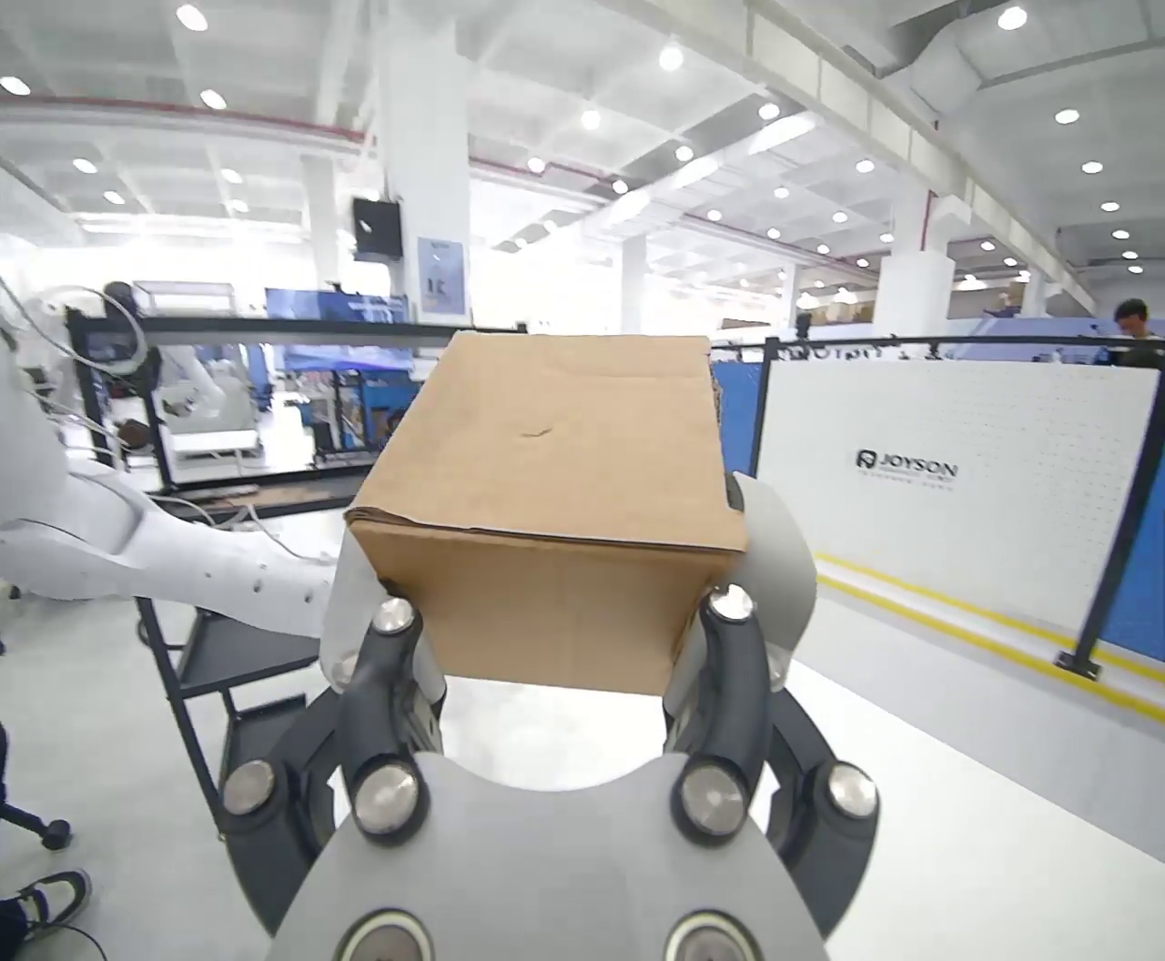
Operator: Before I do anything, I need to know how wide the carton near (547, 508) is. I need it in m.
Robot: Around 0.078 m, I'd say.
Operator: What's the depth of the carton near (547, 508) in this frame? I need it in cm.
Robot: 8.7 cm, roughly.
